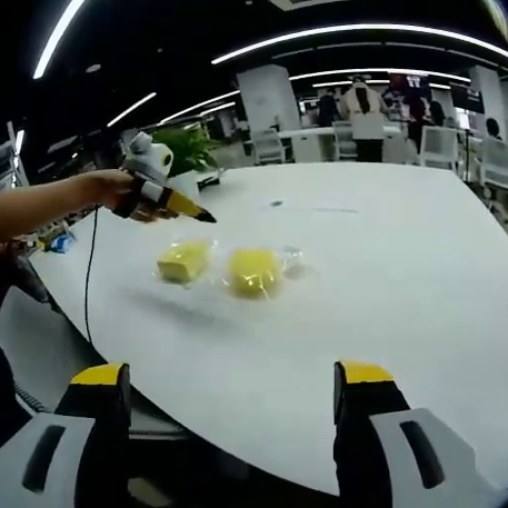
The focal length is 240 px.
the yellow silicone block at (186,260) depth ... 44.5 cm
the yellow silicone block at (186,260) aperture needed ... 10.3 cm
